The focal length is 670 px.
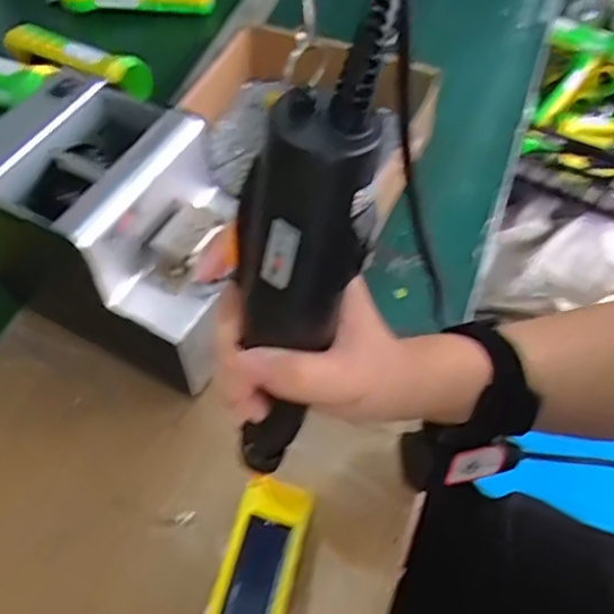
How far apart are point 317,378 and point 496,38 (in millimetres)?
524

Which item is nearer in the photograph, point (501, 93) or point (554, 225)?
point (501, 93)

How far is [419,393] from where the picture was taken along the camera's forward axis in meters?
0.326

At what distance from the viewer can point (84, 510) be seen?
1.570 ft

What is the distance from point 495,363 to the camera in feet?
1.176

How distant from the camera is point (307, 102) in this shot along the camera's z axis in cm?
21.0

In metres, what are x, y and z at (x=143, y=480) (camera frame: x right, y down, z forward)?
(-0.118, 0.125, 0.474)

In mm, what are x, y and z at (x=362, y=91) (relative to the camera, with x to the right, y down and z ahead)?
(16, -62, 197)

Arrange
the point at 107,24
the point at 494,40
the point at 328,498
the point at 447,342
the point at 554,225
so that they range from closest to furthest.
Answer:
1. the point at 447,342
2. the point at 328,498
3. the point at 494,40
4. the point at 107,24
5. the point at 554,225

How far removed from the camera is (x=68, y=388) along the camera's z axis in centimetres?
48.6

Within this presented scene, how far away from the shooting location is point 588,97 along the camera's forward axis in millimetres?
1233

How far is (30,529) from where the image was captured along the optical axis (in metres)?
0.476

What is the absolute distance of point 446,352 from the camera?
13.58 inches

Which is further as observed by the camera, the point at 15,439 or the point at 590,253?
the point at 590,253

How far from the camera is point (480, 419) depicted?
372mm

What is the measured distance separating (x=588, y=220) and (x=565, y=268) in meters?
0.120

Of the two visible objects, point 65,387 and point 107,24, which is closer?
point 65,387

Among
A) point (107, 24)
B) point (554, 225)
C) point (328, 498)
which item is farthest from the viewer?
point (554, 225)

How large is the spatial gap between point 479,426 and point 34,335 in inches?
12.85

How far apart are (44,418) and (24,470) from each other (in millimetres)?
41

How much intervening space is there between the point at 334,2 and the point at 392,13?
25.81 inches

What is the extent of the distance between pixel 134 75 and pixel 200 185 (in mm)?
231

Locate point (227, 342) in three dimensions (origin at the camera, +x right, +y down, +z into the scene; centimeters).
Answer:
(-3.5, 1.5, 29.1)
